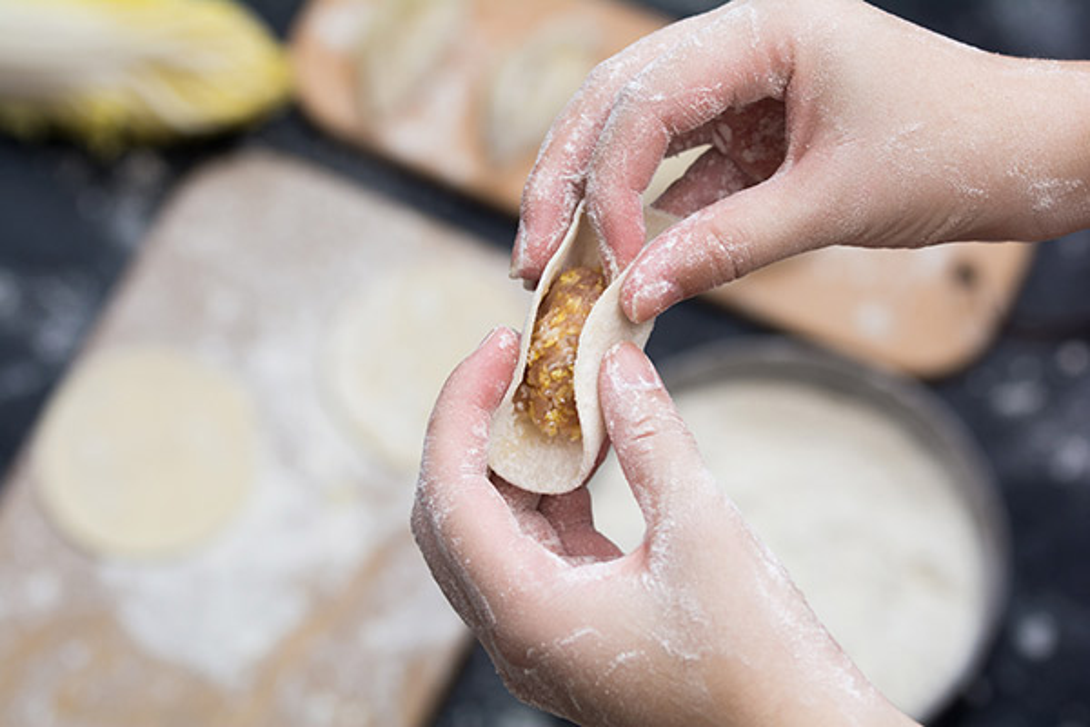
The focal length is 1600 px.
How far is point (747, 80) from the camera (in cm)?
42.1
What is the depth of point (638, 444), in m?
0.402
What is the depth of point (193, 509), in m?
0.623
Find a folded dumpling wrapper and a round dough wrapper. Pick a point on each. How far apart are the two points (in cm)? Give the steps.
Folded dumpling wrapper: at (594, 344), depth ≈ 42.0 cm
Round dough wrapper: at (144, 453), depth ≈ 63.5 cm
Gap across the image ≈ 17.7 cm
Depth gap = 63.5 - 42.0 = 21.5 cm
Distance = √(gap across the image² + depth gap²) = √(17.7² + 21.5²) = 27.8 cm
